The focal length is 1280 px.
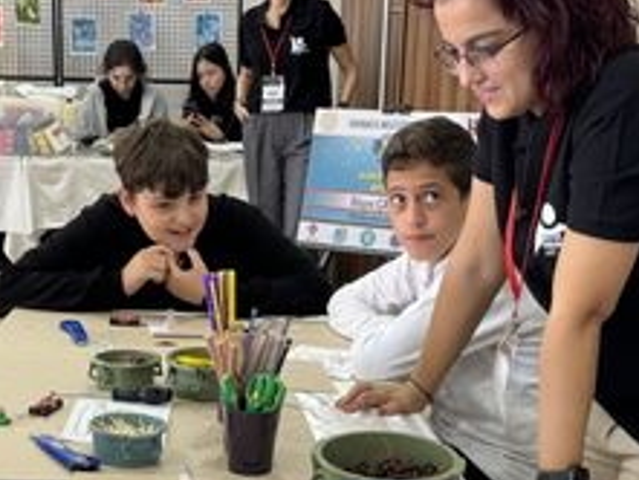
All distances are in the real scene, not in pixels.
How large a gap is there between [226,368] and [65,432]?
1.03 feet

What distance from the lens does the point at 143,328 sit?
268 cm

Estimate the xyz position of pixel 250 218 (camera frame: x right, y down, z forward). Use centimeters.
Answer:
(-16, -5, 301)

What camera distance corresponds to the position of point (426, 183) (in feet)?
8.50

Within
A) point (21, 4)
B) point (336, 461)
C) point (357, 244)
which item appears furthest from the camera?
point (21, 4)

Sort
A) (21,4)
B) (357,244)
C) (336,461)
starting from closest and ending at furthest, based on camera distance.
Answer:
(336,461) → (357,244) → (21,4)

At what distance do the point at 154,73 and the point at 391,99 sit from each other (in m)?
2.42

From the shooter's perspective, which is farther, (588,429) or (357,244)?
(357,244)

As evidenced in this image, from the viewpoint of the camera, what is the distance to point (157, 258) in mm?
2756

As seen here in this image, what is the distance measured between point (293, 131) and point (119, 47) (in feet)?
4.33

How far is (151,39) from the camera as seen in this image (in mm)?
7794

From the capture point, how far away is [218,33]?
7859 millimetres

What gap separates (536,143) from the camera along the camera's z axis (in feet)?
6.35

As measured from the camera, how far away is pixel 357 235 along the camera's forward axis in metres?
4.51

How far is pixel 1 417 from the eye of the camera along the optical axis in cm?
199

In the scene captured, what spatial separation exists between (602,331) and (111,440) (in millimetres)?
714

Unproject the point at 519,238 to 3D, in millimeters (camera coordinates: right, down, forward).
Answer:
(308, 0, 2011)

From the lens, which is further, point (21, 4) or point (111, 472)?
point (21, 4)

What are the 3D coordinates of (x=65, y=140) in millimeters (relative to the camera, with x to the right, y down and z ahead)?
(-1168, -454, 5860)

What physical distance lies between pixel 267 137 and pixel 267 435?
13.6 ft

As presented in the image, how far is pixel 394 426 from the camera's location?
6.87 feet

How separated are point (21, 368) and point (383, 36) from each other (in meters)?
3.99
